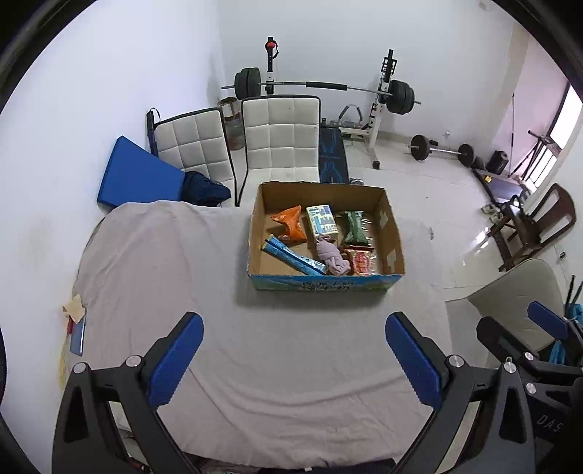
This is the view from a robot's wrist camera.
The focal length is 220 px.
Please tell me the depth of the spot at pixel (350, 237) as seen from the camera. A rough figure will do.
About 21 in.
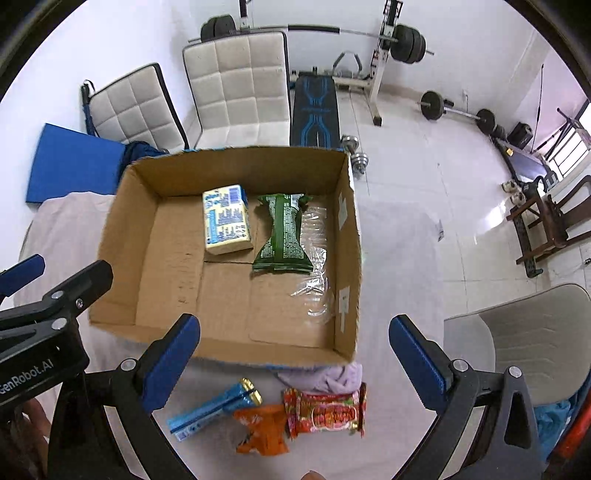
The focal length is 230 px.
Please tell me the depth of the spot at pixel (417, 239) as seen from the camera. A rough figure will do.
About 13 in.
